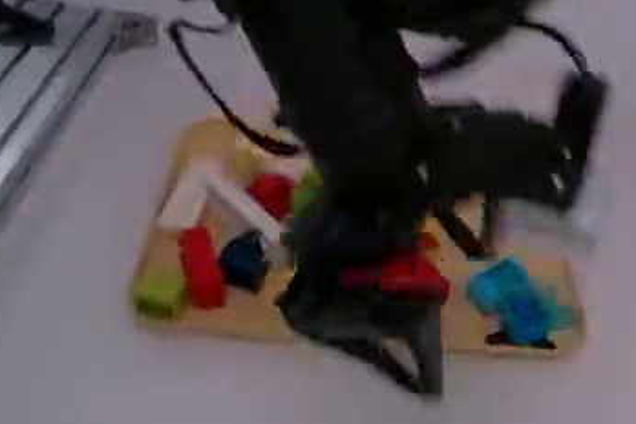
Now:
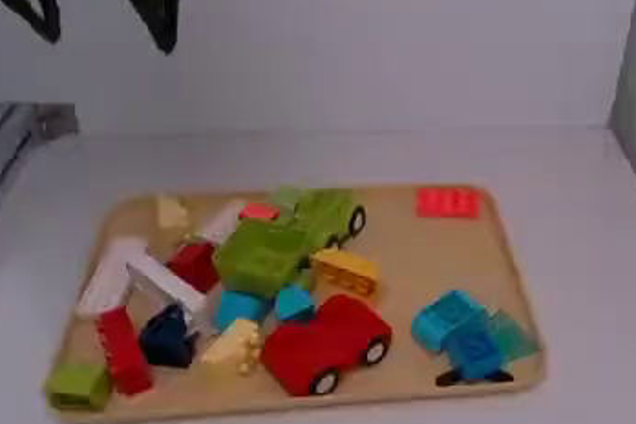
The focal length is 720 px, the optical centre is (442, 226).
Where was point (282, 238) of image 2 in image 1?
hidden
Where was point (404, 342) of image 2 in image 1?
[461, 299]
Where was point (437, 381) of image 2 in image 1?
[486, 339]
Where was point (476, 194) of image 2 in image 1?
hidden
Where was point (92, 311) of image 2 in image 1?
[173, 226]
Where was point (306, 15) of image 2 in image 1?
out of view
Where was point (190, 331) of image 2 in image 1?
[264, 259]
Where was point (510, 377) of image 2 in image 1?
[553, 345]
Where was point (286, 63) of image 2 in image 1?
hidden
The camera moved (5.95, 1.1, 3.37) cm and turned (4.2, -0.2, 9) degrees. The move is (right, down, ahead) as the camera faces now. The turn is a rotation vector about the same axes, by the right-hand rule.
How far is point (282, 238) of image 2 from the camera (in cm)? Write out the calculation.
Same point in image 1: hidden, so can't triangulate
Depth ≈ 62.2 cm
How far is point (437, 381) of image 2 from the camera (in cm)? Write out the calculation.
Same point in image 1: (486, 339)
Lens distortion: small
With the camera's turn undone = (486, 339) rotated by (-4.2, 0.2, -9) degrees = (511, 385)
Shift in x = 511 - 437 = 74 px
Pixels from centre = 511 - 442 = 69 px
Depth = (focal length * move right - pixels from centre * move ahead) / shift = (720 * 5.95 - 69 * 3.37) / 74 = (4284 - 232.53) / 74 = 4051.47 / 74 = 54.7 cm
